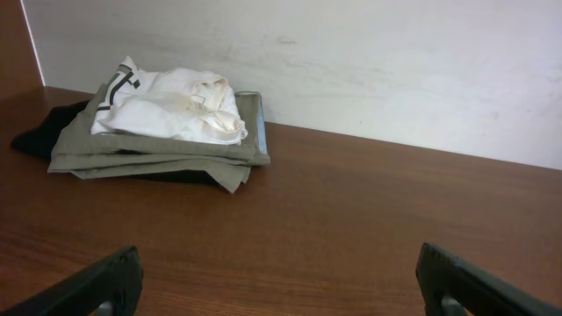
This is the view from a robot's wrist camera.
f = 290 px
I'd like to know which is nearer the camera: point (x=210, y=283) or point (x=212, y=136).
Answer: Point (x=210, y=283)
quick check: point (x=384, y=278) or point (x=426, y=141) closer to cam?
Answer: Point (x=384, y=278)
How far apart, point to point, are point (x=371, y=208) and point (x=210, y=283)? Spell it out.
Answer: Twenty-five centimetres
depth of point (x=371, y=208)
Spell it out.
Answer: Forty-one centimetres
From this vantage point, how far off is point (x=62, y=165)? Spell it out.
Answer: Thirty-six centimetres
